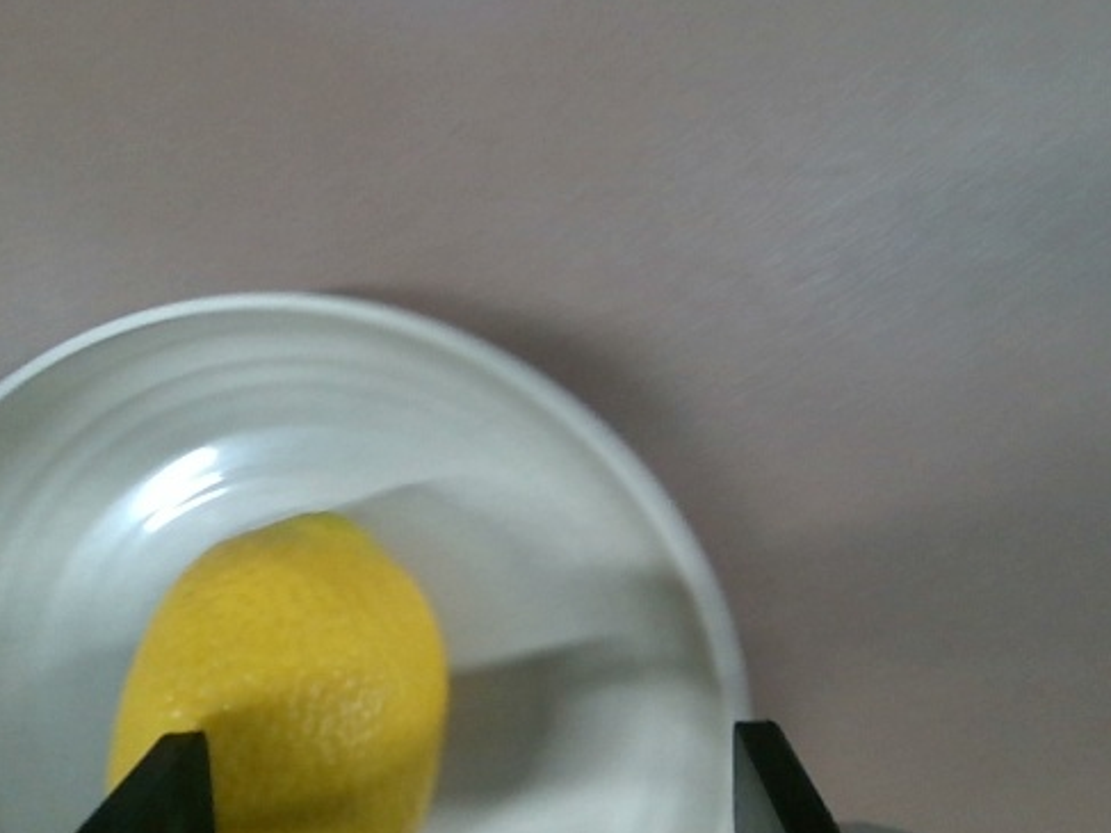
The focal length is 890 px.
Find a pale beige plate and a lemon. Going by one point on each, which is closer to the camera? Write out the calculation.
Pale beige plate: at (553, 528), depth ≈ 19.4 cm
Lemon: at (290, 708), depth ≈ 15.8 cm
Depths: 15.8 < 19.4
Closer to the camera: lemon
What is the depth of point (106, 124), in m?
0.20
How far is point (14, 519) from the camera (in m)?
0.20
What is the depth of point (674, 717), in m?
0.19
